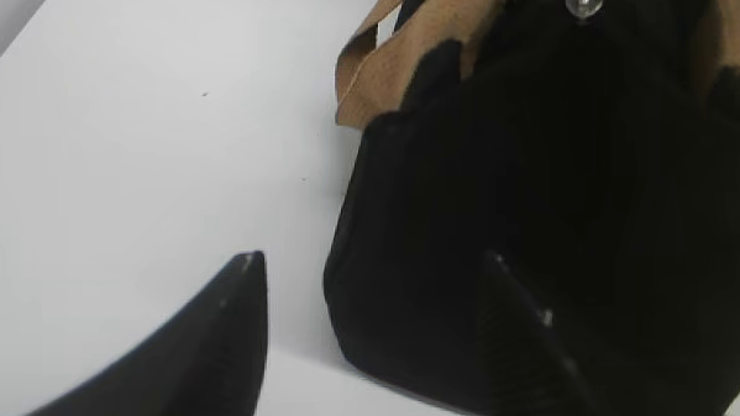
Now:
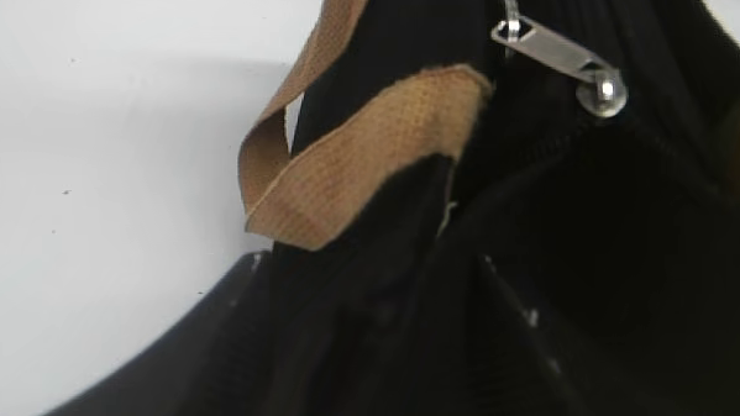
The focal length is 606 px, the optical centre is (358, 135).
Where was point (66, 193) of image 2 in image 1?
[202, 94]
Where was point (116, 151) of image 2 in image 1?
[241, 63]
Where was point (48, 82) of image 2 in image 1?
[189, 4]
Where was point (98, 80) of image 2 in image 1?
[228, 4]
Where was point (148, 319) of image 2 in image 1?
[262, 193]
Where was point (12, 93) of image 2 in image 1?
[162, 13]
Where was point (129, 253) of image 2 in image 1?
[249, 143]
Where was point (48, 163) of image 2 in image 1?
[189, 70]
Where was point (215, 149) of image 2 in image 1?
[320, 65]
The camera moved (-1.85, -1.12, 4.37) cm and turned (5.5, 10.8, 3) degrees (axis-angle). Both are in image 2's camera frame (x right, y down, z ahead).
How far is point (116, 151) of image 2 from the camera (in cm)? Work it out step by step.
Same point in image 1: (241, 63)
Lens distortion: small
Without the rotation = (241, 63) rotated by (-5.5, -10.8, -3) degrees = (115, 129)
Shift in y = 129 - 151 = -22 px
Pixels from centre = 129 - 135 = -6 px
Depth = (focal length * move down - pixels from centre * move ahead) / shift = (606 * (-1.12) - (-6) * 4.37) / (-22) = (-678.72 - (-26.22)) / (-22) = -652.5 / (-22) = 29.7 cm
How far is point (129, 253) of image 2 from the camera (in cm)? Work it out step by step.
Same point in image 1: (249, 143)
Lens distortion: small
Without the rotation = (249, 143) rotated by (-5.5, -10.8, -3) degrees = (126, 213)
Shift in y = 213 - 253 = -40 px
Pixels from centre = 213 - 135 = 78 px
Depth = (focal length * move down - pixels from centre * move ahead) / shift = (606 * (-1.12) - 78 * 4.37) / (-40) = (-678.72 - 340.86) / (-40) = -1019.58 / (-40) = 25.5 cm
